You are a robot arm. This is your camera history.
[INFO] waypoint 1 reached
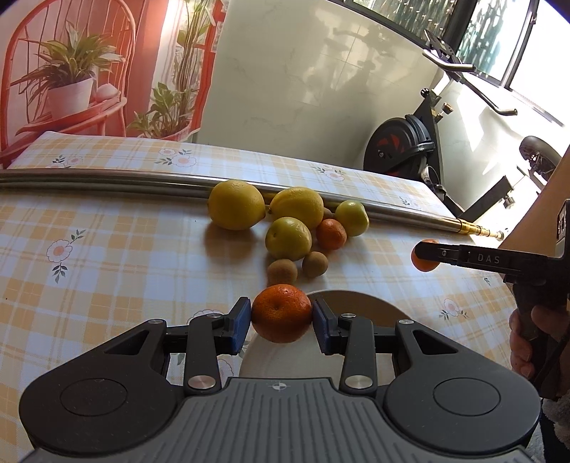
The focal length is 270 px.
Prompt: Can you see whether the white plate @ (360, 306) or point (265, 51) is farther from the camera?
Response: point (265, 51)

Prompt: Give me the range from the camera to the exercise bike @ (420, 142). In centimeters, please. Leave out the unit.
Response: 104.9

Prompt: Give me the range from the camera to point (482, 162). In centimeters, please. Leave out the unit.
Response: 97.7

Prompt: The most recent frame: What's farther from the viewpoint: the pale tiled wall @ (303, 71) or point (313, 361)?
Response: pale tiled wall @ (303, 71)

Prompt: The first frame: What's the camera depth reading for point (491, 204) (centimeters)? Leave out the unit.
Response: 72.0

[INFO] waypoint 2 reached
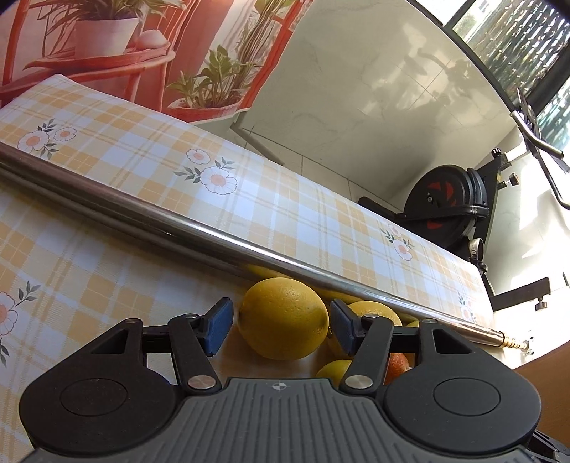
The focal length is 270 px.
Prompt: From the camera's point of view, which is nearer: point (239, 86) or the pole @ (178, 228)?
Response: pole @ (178, 228)

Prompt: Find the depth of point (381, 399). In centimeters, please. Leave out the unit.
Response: 5.4

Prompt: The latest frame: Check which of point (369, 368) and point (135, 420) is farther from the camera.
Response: point (369, 368)

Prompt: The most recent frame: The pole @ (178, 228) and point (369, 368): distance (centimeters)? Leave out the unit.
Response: 15.1

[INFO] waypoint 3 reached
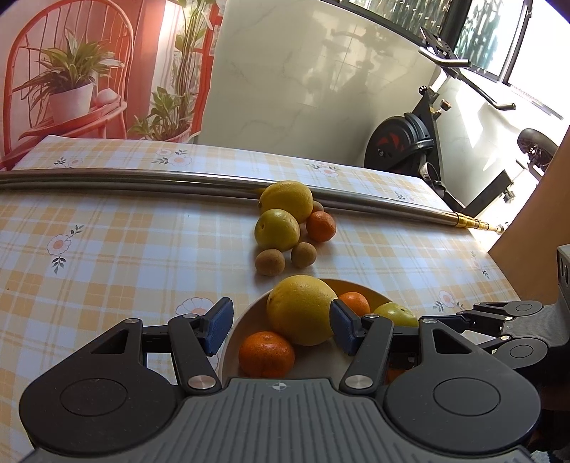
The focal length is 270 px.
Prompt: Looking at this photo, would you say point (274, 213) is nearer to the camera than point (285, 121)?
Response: Yes

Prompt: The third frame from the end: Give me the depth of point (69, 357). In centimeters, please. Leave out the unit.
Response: 14.1

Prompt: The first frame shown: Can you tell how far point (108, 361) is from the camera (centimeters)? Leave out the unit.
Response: 6.1

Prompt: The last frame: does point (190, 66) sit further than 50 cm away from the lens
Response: Yes

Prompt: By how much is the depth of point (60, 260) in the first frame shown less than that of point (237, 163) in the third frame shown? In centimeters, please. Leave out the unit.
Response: 22.7

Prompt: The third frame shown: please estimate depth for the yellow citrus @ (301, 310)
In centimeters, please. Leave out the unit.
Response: 18.3

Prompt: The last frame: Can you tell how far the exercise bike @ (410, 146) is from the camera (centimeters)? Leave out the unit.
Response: 107.0

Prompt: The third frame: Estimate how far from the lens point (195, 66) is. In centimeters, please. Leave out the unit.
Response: 85.2

